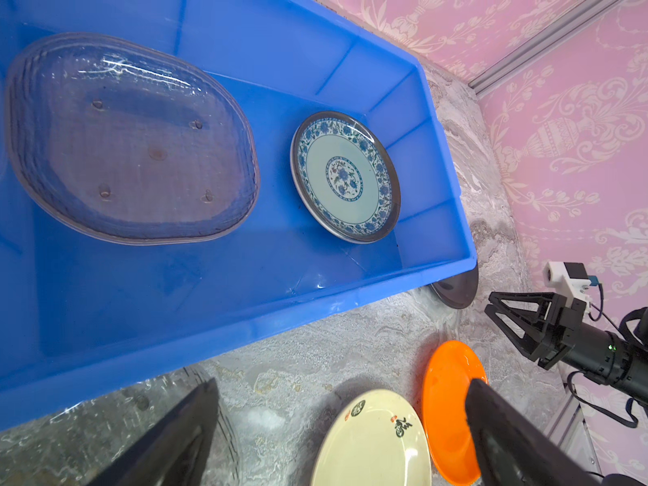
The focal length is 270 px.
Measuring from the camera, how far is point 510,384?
0.450m

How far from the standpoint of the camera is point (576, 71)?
55.5cm

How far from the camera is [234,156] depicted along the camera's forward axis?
247 millimetres

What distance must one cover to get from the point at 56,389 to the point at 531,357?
47.5cm

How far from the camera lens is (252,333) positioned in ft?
0.475

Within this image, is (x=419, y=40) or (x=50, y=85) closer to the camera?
(x=50, y=85)

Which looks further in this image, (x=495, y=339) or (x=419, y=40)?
(x=419, y=40)

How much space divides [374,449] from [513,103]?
78.3 centimetres

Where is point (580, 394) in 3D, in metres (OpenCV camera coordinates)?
(0.590, 0.325, 0.591)

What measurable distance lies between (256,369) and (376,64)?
1.041 ft

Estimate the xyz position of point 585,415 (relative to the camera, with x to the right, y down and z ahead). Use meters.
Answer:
(0.596, 0.368, 0.585)

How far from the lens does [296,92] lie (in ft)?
1.036

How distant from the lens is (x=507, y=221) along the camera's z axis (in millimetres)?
600

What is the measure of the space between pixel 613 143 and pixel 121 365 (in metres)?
0.823

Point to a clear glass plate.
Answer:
(124,138)

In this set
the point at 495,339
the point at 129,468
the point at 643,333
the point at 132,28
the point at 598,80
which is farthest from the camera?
the point at 598,80

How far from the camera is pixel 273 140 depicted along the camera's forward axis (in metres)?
0.290

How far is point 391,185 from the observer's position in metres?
0.348

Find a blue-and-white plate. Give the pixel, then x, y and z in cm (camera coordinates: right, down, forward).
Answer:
(345, 176), at (2.6, -7.4, 32.2)
